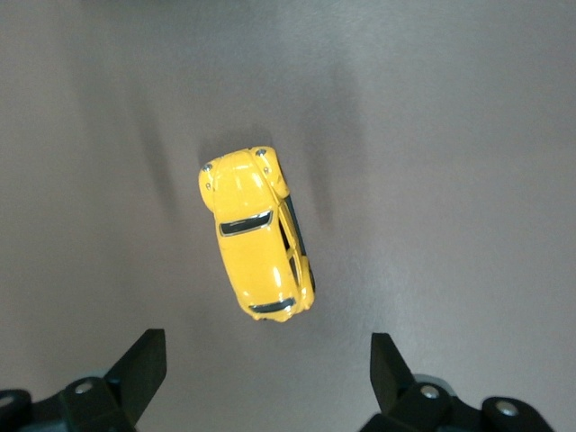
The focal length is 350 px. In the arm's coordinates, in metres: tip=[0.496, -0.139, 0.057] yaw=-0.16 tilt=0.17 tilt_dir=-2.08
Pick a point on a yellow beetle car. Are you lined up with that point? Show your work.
Yellow beetle car: pixel (245, 191)
Going straight down, the gripper lands at: (276, 313)
Error right in the image ≈ -0.014 m
Error up in the image ≈ 0.071 m
Image right, in the arm's axes = (cos(yaw), sin(yaw)) = (cos(-0.16), sin(-0.16)) = (0.987, -0.159)
Image up, in the arm's axes = (-sin(yaw), cos(yaw)) = (0.159, 0.987)
Move = error right × image right + error up × image up = -0.014 × (0.987, -0.159) + 0.071 × (0.159, 0.987) = (-0.003, 0.072) m
Goal = tip + move = (0.496, -0.139) + (-0.003, 0.072) = (0.493, -0.067) m
Distance to move = √((-0.003)² + 0.072²) = 0.072 m
Lined up (within 0.02 m)? 0.072 ≥ 0.02, so no
